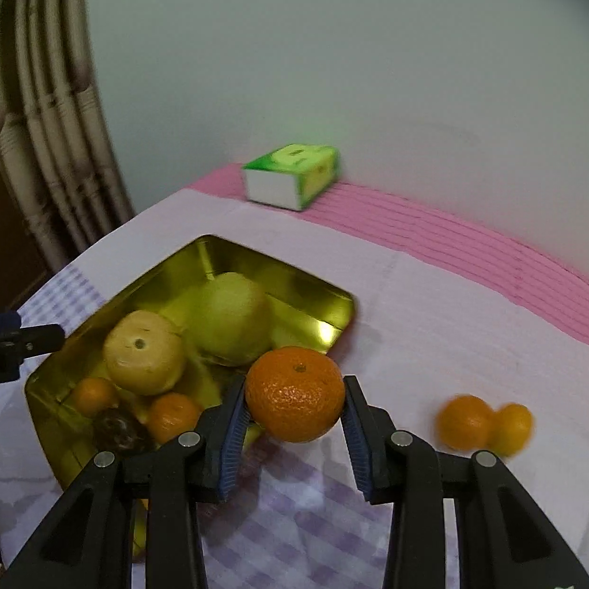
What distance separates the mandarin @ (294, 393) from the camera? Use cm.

9.4

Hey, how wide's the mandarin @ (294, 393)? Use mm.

36

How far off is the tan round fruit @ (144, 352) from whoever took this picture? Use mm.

189

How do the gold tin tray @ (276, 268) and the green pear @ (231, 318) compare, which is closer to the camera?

green pear

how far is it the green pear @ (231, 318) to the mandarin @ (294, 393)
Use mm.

108

